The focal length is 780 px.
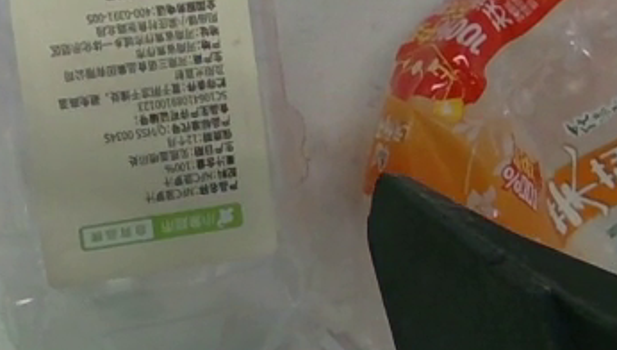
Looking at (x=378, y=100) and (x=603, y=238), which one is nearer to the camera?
(x=603, y=238)

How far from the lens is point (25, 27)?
0.494ft

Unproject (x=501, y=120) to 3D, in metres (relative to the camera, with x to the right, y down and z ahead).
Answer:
(0.048, -0.015, 0.213)

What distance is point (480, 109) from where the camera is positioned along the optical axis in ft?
0.693

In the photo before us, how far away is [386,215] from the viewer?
14.6 cm

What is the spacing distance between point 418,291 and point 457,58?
0.095 metres

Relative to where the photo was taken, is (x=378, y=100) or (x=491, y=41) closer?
(x=491, y=41)

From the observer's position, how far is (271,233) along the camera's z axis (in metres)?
0.175

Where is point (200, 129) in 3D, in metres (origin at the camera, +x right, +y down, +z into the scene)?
(-0.023, -0.010, 0.166)

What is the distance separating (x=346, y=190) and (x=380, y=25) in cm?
5.5

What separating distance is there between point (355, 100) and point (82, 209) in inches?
4.85

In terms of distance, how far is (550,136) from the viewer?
0.739ft

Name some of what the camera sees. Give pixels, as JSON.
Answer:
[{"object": "clear squarish bottle", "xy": [113, 20]}]

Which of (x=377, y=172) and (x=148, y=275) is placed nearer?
(x=148, y=275)

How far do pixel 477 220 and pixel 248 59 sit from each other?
6.6 cm

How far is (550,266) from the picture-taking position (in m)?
0.105

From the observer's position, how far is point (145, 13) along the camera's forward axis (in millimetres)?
158

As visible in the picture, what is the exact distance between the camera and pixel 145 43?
0.521 feet
